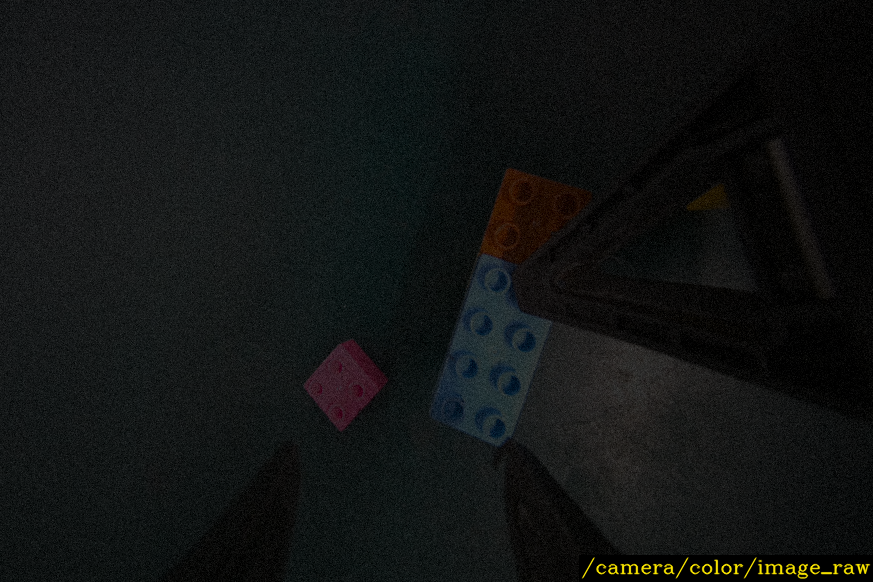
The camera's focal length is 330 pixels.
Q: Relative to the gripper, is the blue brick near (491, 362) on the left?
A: no
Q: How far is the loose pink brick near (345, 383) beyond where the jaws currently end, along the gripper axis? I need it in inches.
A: around 2.8 inches
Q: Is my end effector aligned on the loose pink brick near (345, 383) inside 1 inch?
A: no
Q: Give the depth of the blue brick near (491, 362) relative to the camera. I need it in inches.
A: around 4.9 inches
